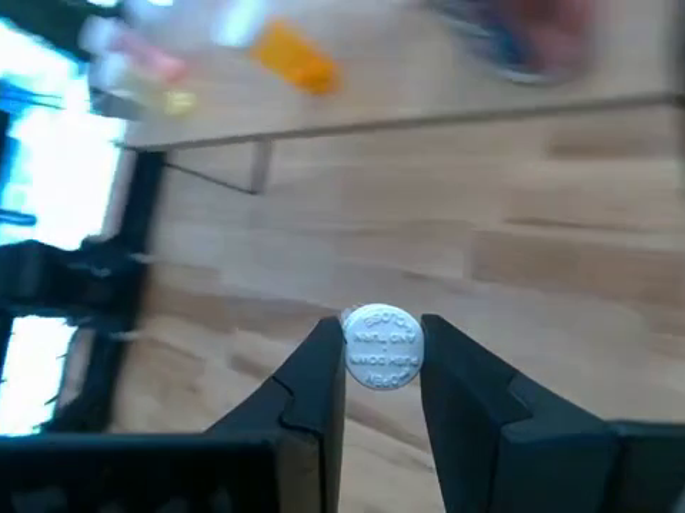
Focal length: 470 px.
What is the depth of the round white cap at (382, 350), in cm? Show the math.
Actual size: about 1.8 cm
Opposite edges: (382, 304), (382, 389)
Size in the image = 389 - 304 = 85 px
Distance = focal length * actual size / size in the image = 470 * 1.8 / 85 = 10.0 cm
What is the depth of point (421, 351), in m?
0.09
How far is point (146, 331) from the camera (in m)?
0.61
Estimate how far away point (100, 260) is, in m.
0.62
